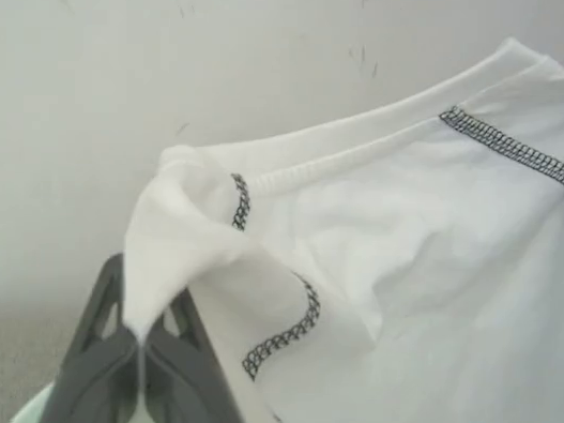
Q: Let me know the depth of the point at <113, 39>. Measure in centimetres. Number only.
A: 40.5
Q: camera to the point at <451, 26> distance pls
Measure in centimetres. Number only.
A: 52.5
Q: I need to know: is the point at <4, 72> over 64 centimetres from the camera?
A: No.
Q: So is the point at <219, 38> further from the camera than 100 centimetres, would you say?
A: No.
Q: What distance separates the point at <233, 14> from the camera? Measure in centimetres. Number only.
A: 43.5
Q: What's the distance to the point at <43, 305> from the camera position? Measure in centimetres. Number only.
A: 51.6
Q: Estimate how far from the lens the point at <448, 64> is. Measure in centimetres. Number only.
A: 54.9
